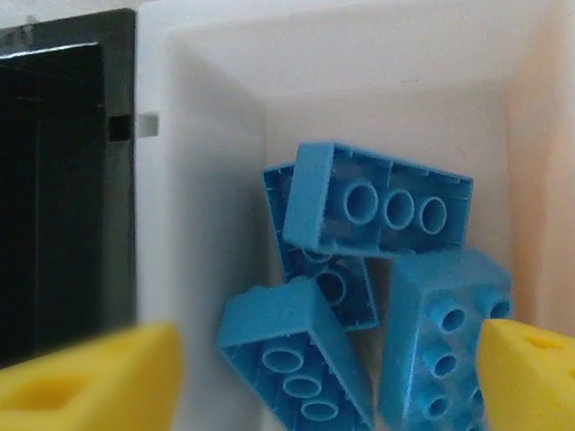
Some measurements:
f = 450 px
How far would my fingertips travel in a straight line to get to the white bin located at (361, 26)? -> Approximately 8.4 centimeters.
